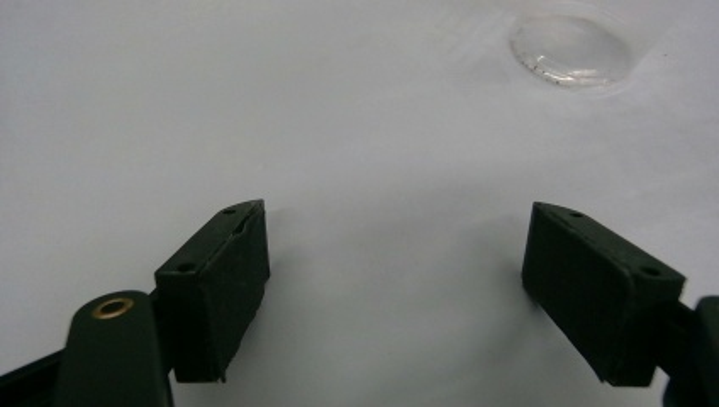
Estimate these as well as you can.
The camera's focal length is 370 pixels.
From where the camera stands, is point (460, 280) or point (448, 112) closer?
Answer: Point (460, 280)
What's the distance from my viewpoint to point (73, 197)?
Answer: About 4.8 in
Between point (523, 192) and the cup @ (574, 50), which is at greater depth?
Answer: The cup @ (574, 50)
Check: point (178, 348) nearer than 4.7 in to camera?
Answer: Yes
